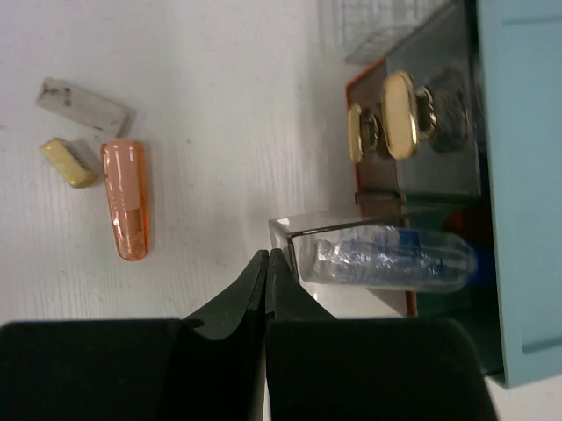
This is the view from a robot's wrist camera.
Check whether the width of the orange capsule at [121, 153] is under 2 inches. Return a boolean.

True

Looking at this photo, what's the depth of the orange capsule at [121, 153]?

Depth: 9.3 inches.

The orange capsule at [121, 153] — real length?

Maybe 3.4 inches.

